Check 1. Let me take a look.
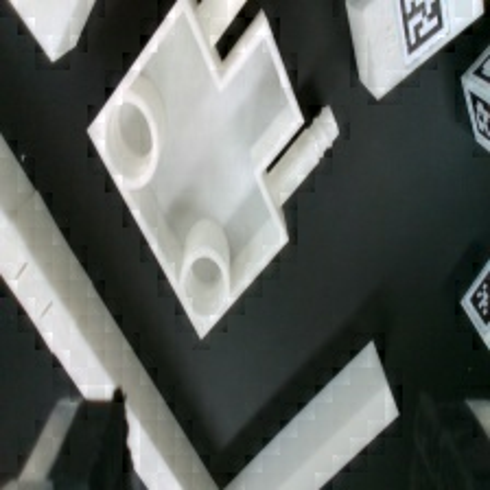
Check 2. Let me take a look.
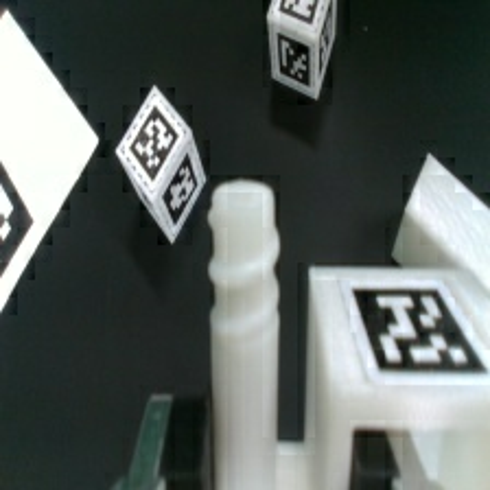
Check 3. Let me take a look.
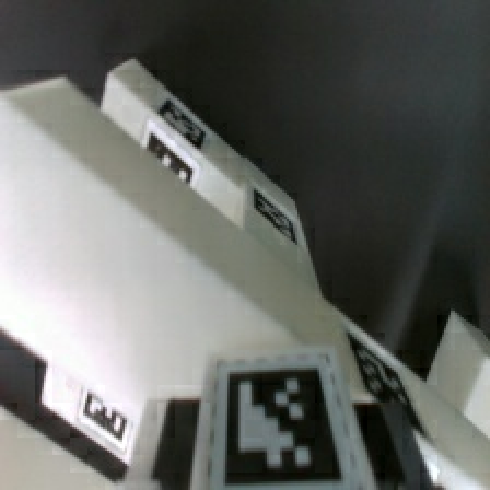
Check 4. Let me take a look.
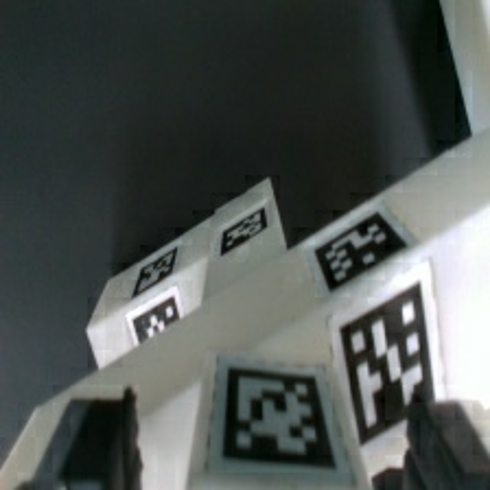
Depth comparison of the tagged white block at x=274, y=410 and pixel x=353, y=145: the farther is pixel x=353, y=145.
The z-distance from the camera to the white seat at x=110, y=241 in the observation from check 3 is 8.2 cm.
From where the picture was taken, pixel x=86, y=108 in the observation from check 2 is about 24.1 cm away.
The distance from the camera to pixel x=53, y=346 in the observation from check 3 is 8.6 cm.
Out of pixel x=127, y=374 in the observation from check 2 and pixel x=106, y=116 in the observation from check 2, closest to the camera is pixel x=127, y=374 in the observation from check 2.
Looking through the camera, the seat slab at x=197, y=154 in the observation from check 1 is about 22.8 cm away.
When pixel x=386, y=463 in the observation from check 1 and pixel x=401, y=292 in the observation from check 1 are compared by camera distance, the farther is pixel x=386, y=463 in the observation from check 1.
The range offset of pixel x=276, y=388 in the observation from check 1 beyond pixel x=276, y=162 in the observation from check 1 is 6.1 cm.
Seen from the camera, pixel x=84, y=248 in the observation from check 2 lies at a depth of 21.3 cm.
